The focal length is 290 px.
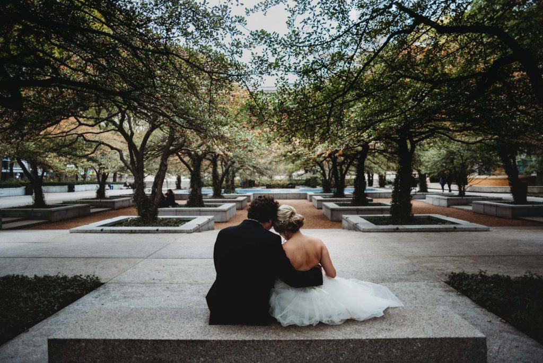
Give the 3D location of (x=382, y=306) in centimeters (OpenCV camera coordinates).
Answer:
(119, 134, 307)

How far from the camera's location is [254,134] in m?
11.6

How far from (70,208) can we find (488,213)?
22.3 meters

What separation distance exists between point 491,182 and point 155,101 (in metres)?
37.6

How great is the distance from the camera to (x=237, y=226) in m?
2.80

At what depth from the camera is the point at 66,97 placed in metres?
8.88

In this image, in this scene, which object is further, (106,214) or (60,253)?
(106,214)

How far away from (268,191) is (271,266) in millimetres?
29013

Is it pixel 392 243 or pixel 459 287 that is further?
pixel 392 243

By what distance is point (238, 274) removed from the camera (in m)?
2.73

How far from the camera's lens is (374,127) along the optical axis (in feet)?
28.4

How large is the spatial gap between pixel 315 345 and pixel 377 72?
6616 mm

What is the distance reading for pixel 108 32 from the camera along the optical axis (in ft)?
24.7

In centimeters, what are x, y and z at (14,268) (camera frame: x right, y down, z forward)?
(-527, 178, 586)

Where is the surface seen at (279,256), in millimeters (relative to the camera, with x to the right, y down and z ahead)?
(79, 721, 2764)

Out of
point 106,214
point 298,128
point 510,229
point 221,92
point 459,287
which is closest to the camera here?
point 459,287

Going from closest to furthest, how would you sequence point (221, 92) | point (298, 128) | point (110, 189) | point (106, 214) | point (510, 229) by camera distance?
point (298, 128)
point (221, 92)
point (510, 229)
point (106, 214)
point (110, 189)

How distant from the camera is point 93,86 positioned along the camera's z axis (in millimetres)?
5648

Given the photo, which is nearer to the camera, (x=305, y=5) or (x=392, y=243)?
(x=305, y=5)

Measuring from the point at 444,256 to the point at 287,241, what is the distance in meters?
5.21

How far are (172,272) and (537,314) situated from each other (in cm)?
554

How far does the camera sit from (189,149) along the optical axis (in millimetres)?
15000

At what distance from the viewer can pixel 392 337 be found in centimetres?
257
